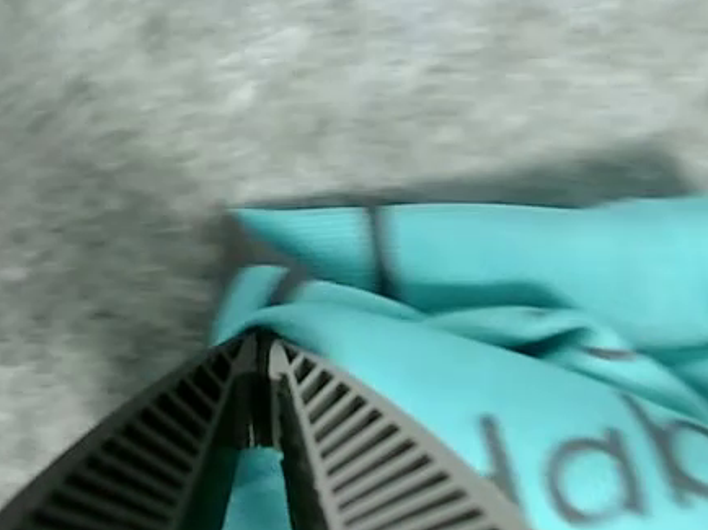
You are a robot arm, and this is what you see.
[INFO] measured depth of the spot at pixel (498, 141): 137 millimetres
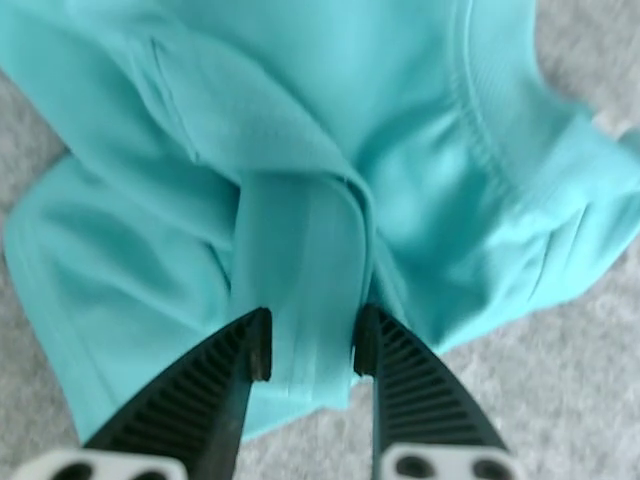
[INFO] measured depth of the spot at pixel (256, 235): 132 millimetres
